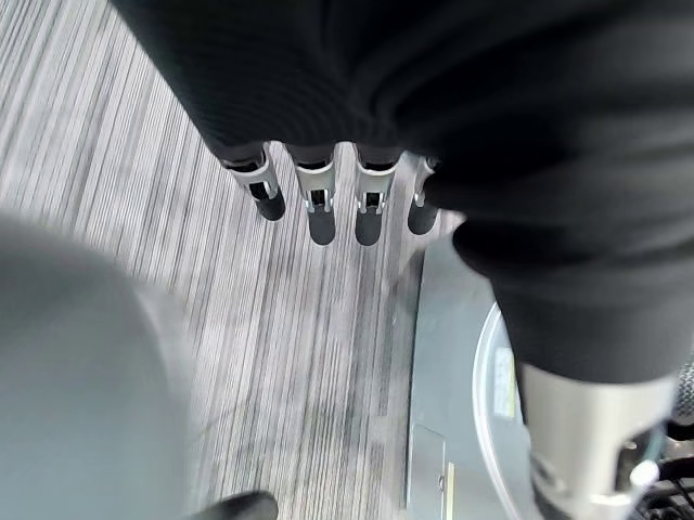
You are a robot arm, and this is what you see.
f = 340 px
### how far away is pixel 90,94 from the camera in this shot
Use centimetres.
The depth is 48.9 centimetres.

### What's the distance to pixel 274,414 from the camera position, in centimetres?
Depth: 55.8 centimetres.

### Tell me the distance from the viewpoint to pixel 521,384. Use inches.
3.4 inches or so.

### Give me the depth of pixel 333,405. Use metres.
0.595 metres, roughly.

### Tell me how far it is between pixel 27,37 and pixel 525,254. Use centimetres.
Roughly 71.8 centimetres.

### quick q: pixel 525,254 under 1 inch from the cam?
No.

